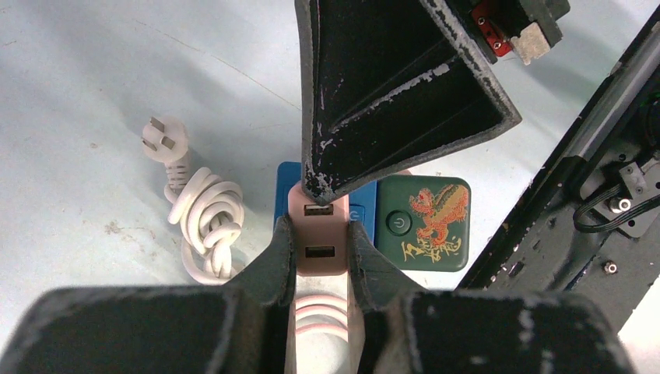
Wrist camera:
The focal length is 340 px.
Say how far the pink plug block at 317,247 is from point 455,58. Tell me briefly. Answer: Approximately 8.8 cm.
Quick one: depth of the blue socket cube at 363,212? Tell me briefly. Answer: It's roughly 19.2 cm from the lens.
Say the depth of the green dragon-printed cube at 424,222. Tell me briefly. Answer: It's roughly 19.6 cm from the lens.
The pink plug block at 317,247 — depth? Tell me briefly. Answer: Depth: 14.1 cm.
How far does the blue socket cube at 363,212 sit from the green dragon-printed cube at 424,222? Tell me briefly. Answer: About 3.7 cm apart.
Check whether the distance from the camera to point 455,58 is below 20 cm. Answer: Yes
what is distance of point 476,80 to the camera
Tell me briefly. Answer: 8.6 cm, roughly.
